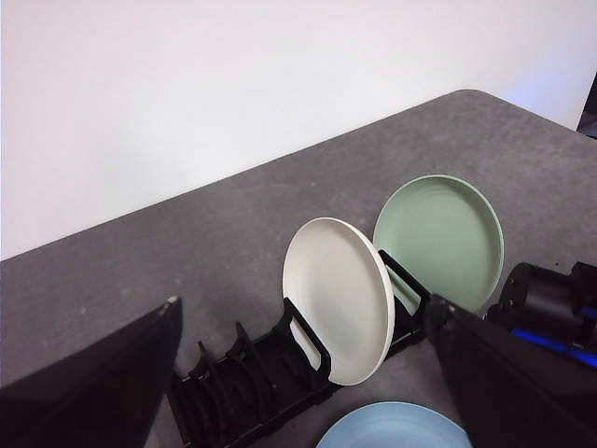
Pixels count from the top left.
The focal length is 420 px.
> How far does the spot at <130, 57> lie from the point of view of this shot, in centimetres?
68.0 centimetres
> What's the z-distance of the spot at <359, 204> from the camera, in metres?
0.801 metres
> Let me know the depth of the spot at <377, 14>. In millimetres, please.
869 millimetres
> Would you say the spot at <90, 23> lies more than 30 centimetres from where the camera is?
Yes
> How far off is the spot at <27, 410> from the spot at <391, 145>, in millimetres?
940 millimetres
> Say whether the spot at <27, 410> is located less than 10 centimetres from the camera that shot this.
Yes
